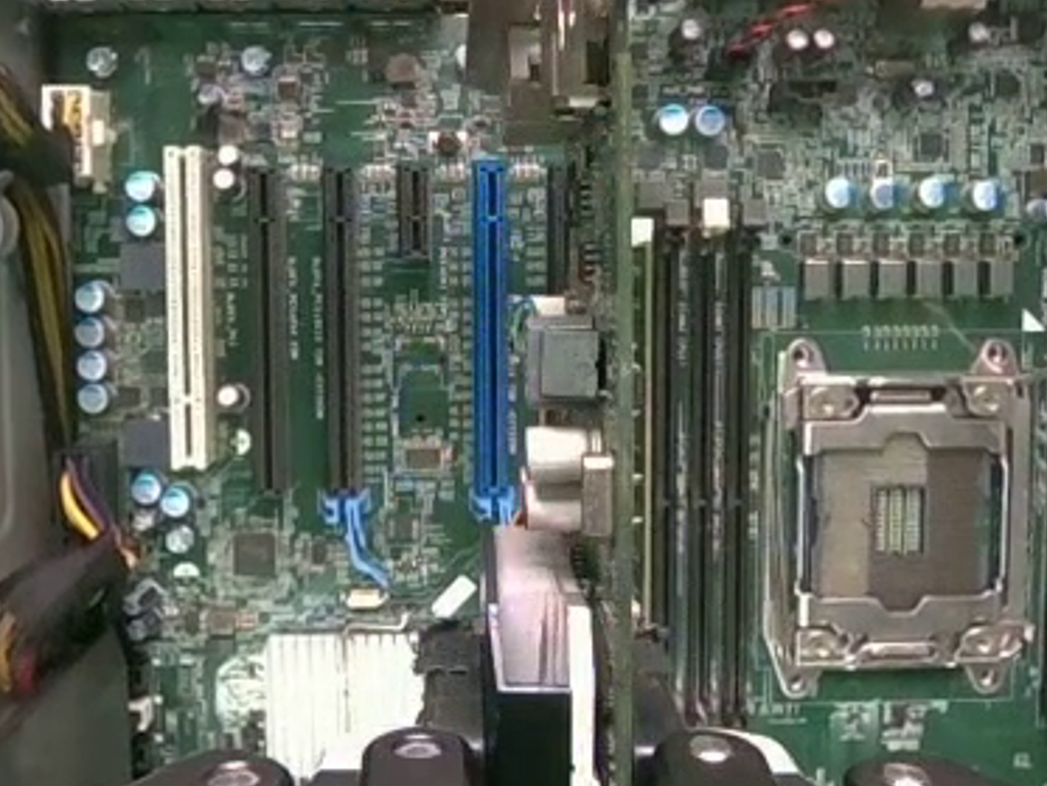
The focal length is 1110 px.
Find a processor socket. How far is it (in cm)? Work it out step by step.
Pixel: (894, 506)
Edge pixels: (898, 374), (898, 669)
Apparent size = 669 − 374 = 295 px
Physical size ≈ 8.4 cm
Depth = focal length × physical size / apparent size = 1110 × 8.4 / 295 = 31.6 cm
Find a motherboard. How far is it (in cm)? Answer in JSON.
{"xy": [882, 220], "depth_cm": 30.6}
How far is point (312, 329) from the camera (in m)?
0.304
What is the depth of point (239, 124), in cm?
30.1
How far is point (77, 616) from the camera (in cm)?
25.6
